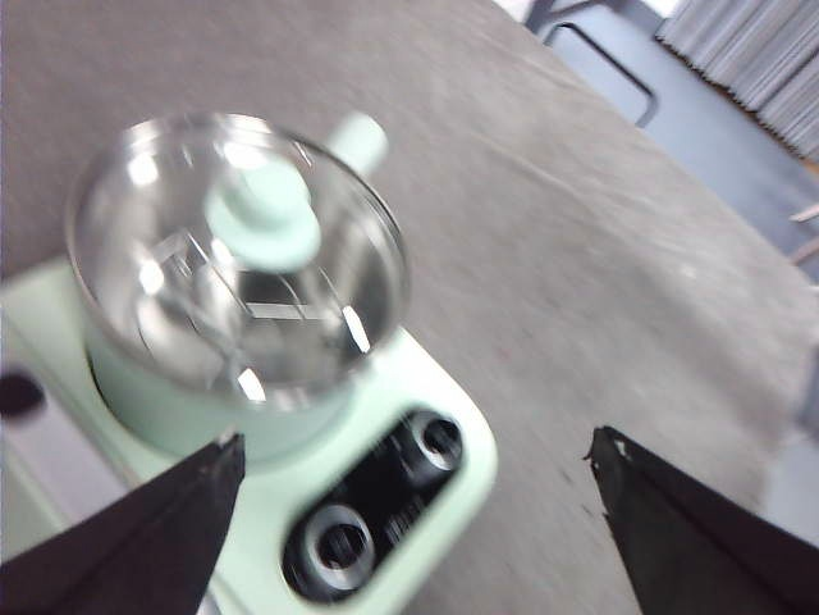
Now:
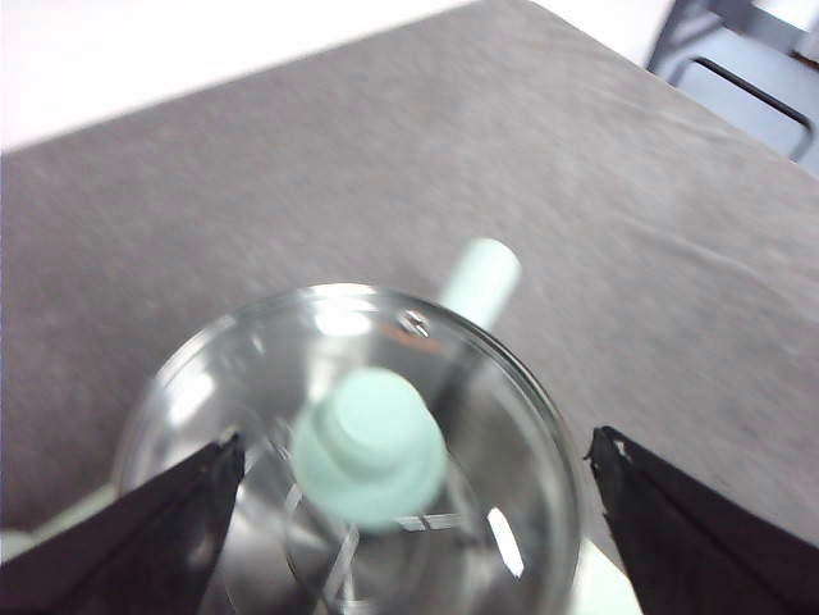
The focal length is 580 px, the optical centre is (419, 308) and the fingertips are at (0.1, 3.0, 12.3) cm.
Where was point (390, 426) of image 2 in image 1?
[283, 196]
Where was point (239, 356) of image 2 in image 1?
[173, 161]
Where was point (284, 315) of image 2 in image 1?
[207, 134]
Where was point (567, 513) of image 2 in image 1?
[400, 292]
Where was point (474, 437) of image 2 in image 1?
[343, 263]
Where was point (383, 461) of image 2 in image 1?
[274, 215]
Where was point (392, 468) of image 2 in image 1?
[279, 224]
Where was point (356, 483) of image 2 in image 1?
[253, 232]
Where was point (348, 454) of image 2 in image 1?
[252, 207]
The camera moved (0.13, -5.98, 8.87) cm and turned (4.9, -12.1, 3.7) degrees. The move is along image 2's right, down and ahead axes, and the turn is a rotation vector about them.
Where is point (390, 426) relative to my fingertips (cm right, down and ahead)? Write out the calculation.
Match in image 1: (283, 196)
Lens distortion: small
With the camera's turn undone = (283, 196) rotated by (-4.9, 12.1, -3.7) degrees = (404, 254)
Disparity in y = 254 - 426 = -172 px
Pixels from centre = 254 - 308 = -54 px
Depth = (focal length × move down - pixels from centre × move ahead) / disparity = (580 × (-5.98) - (-54) × 8.87) / (-172) = (-3468.4 - (-478.98)) / (-172) = -2989.42 / (-172) = 17.4 cm
Right of the camera = (x - centre x) × depth / focal length = (390 - 419) × 17.4 / 580 = -0.9 cm
Down from the camera = (y - centre y) × depth / focal length = (426 - 308) × 17.4 / 580 = 3.5 cm
Offset = (right, down, depth) - fingertips = (-0.9, 3.5, 17.4) - (0.1, 3.0, 12.3) = (-1.0, 0.5, 5.1) cm
Would the fingertips close on that exact spot? no
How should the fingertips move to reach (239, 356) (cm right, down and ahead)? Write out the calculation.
Match in image 1: (173, 161)
Lens distortion: small
With the camera's turn undone = (173, 161) rotated by (-4.9, 12.1, -3.7) degrees = (304, 231)
Disparity in y = 231 - 356 = -125 px
Pixels from centre = 231 - 308 = -77 px
Depth = (focal length × move down - pixels from centre × move ahead) / disparity = (580 × (-5.98) - (-77) × 8.87) / (-125) = (-3468.4 - (-682.99)) / (-125) = -2785.41 / (-125) = 22.3 cm
Right of the camera = (x - centre x) × depth / focal length = (239 - 419) × 22.3 / 580 = -6.9 cm
Down from the camera = (y - centre y) × depth / focal length = (356 - 308) × 22.3 / 580 = 1.8 cm
Offset = (right, down, depth) - fingertips = (-6.9, 1.8, 22.3) - (0.1, 3.0, 12.3) = (-7.0, -1.2, 10.0) cm
Would the fingertips close on that exact spot? no
